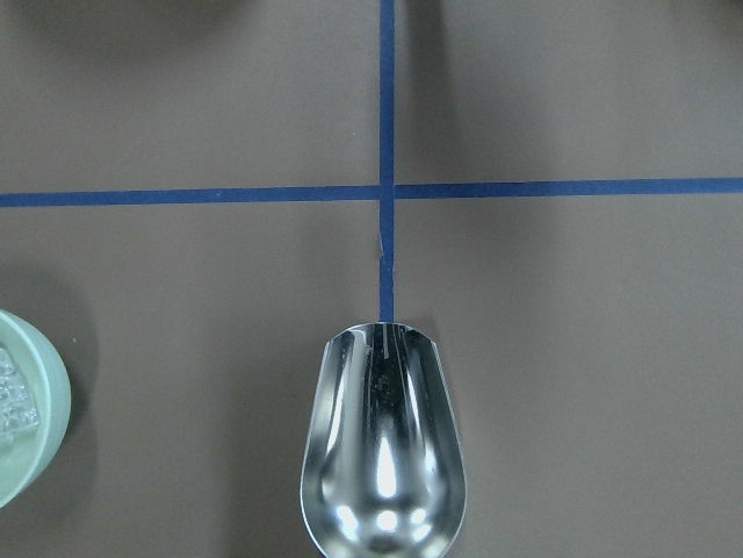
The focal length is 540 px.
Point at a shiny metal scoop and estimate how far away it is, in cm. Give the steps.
Position in the image: (383, 493)
Edge pixels: (308, 440), (457, 440)
Size in the image = 457 − 308 = 149 px
Actual size ≈ 9.4 cm
Depth = focal length × actual size ÷ size in the image = 540 × 9.4 ÷ 149 = 34.1 cm
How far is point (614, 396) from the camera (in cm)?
34.9
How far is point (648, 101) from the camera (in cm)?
36.2
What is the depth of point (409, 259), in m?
0.366
